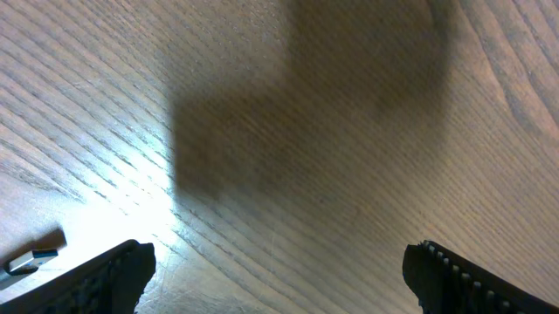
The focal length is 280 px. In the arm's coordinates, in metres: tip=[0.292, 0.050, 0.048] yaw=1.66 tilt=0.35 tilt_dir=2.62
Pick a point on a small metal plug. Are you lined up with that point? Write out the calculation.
Small metal plug: at (32, 260)
Going straight down, the gripper lands at: (257, 200)
Gap right in the picture ~ -0.109 m
Gap up in the picture ~ -0.023 m
Picture right, in the arm's axes = (cos(yaw), sin(yaw)) = (cos(1.66), sin(1.66)) = (-0.089, 0.996)
Picture up, in the arm's axes = (-sin(yaw), cos(yaw)) = (-0.996, -0.089)
Move = gap right * picture right + gap up * picture up = -0.109 * (-0.089, 0.996) + (-0.023) * (-0.996, -0.089) = (0.033, -0.107) m
Goal = tip + move = (0.292, 0.050) + (0.033, -0.107) = (0.325, -0.057) m
Distance to move = sqrt(0.033**2 + (-0.107)**2) = 0.112 m
Lined up (within 0.02 m)? 0.112 >= 0.02, so no
